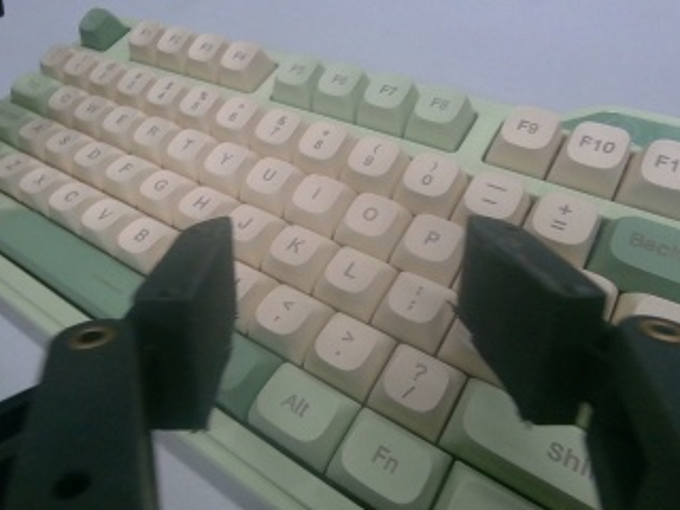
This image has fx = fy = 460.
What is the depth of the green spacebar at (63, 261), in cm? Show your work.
Physical size ≈ 1.7 cm
Edge pixels: (49, 285), (79, 238)
Size in the image = √((79 − 49)² + (285 − 238)²) = 56 px
Distance = focal length × physical size ÷ size in the image = 460 × 1.7 ÷ 56 = 14.0 cm
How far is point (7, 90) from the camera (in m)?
0.28
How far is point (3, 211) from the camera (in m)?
0.17
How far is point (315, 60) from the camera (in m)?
0.17
